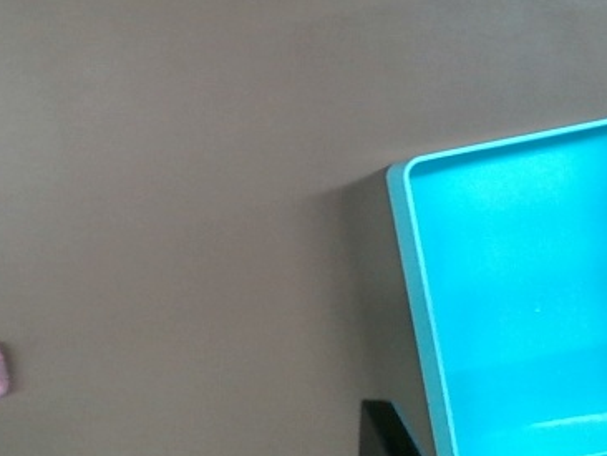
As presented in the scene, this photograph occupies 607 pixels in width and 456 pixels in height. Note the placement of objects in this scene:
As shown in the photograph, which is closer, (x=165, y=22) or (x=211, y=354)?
(x=165, y=22)

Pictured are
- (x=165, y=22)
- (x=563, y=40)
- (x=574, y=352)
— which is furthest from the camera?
(x=574, y=352)

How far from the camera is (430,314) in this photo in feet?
1.681

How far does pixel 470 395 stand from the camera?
0.624 metres

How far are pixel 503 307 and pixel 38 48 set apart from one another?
1.573 ft

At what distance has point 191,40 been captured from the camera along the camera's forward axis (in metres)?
0.551

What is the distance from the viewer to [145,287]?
0.575 meters

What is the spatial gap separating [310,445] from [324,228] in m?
0.202

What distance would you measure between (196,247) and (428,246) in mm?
209

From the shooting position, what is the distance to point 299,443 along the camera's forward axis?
0.611m

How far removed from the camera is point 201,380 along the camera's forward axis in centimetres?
59.3

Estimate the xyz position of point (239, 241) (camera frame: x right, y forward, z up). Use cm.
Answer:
(-5.8, 57.9, -1.2)

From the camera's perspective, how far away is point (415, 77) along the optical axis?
0.578 metres

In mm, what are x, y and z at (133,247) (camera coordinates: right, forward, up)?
(-154, 569, -18)

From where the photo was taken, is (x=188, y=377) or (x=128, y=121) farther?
(x=188, y=377)

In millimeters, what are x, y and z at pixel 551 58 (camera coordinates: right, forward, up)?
(218, 589, 151)

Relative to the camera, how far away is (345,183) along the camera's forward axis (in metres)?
0.583

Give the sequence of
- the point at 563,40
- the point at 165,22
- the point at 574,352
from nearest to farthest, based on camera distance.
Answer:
the point at 165,22, the point at 563,40, the point at 574,352

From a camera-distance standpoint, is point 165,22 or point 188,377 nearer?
point 165,22

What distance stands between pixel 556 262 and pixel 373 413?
51.8 centimetres

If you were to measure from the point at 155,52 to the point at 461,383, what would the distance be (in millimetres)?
410

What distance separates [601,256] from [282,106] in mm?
319

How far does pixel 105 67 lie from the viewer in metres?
0.545
